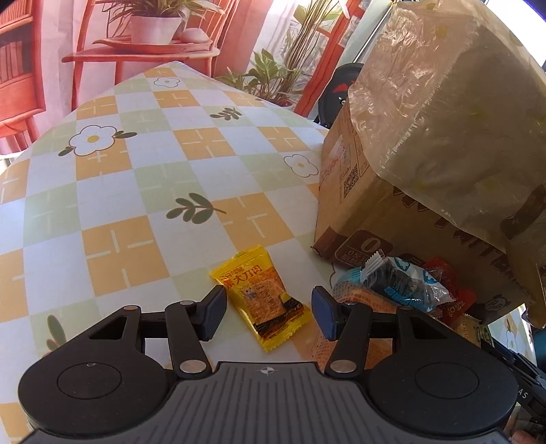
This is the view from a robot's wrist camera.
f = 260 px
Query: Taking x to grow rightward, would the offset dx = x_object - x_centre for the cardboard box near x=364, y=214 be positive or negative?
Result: positive
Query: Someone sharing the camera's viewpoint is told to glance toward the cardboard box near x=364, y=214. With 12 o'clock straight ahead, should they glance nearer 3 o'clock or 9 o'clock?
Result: 3 o'clock
